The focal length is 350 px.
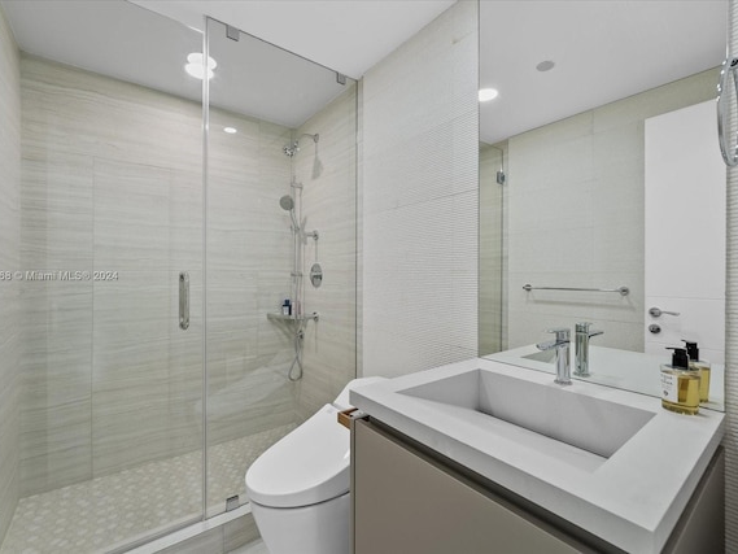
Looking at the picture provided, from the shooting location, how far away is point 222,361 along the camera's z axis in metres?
1.72

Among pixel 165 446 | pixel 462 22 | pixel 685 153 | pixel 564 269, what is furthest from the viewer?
pixel 165 446

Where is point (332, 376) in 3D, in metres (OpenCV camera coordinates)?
(-0.21, 0.56, 1.98)

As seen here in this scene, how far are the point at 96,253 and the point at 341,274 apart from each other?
113 centimetres

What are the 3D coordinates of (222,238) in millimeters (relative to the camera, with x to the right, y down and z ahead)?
(-721, -191, 1721)

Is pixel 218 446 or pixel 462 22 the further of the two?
pixel 218 446

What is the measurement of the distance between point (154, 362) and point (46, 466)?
55 centimetres

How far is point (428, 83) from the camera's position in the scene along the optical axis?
150 centimetres

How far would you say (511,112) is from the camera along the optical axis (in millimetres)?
1231

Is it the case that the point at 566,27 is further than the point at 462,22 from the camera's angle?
No

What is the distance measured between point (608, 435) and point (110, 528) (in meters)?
1.89

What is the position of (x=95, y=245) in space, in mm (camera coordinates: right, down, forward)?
(-1196, -136, 1526)

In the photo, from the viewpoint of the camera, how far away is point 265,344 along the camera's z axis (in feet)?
5.97

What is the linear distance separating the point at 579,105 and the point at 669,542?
3.52 feet

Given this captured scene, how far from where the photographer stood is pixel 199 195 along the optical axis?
66.9 inches

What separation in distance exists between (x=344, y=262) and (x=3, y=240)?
140 cm

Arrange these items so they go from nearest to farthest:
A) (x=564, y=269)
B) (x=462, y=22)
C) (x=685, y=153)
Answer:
1. (x=685, y=153)
2. (x=564, y=269)
3. (x=462, y=22)

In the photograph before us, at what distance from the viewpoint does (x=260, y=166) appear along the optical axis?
1.78 metres

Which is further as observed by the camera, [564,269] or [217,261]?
[217,261]

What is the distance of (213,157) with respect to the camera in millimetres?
1699

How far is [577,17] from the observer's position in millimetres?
1056

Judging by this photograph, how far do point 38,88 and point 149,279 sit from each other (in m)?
0.86

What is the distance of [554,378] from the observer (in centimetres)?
104
